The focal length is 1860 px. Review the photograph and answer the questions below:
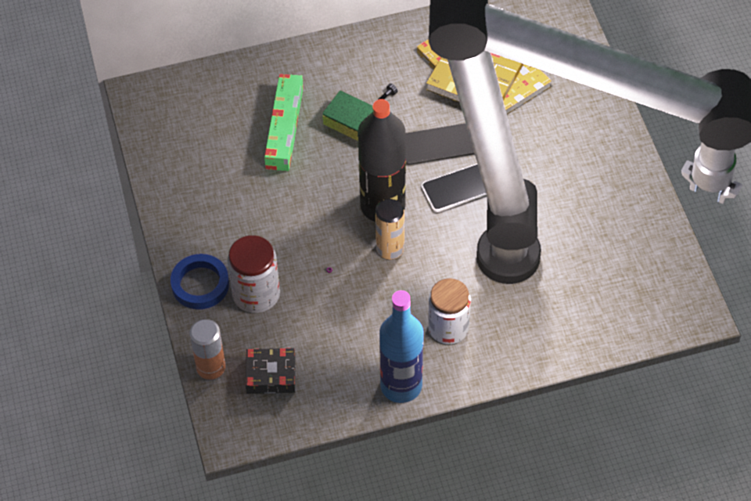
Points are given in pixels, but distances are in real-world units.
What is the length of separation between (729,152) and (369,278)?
0.737 meters

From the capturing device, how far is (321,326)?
3430 millimetres

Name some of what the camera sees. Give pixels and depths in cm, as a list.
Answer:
- bottle (400, 352): 318.8 cm
- can (207, 349): 327.6 cm

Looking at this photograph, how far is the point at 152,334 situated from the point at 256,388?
977mm

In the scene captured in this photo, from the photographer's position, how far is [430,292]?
3350 mm

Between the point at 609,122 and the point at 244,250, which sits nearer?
the point at 244,250

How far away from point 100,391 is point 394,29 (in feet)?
3.555

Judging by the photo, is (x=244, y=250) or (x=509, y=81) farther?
(x=509, y=81)

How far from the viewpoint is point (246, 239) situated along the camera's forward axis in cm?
336.9

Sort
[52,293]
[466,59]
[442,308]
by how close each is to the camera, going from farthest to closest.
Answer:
[52,293]
[442,308]
[466,59]

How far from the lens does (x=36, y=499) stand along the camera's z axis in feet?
13.284

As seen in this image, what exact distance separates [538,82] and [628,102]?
0.602 ft

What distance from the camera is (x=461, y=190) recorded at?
140.96 inches

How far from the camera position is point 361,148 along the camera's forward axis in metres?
3.380

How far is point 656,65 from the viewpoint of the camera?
9.841ft

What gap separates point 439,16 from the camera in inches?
113.37

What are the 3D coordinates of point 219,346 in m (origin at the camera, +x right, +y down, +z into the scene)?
(-0.277, 0.170, 3.297)

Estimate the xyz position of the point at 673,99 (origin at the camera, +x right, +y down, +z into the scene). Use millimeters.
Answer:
(481, -243, 2999)
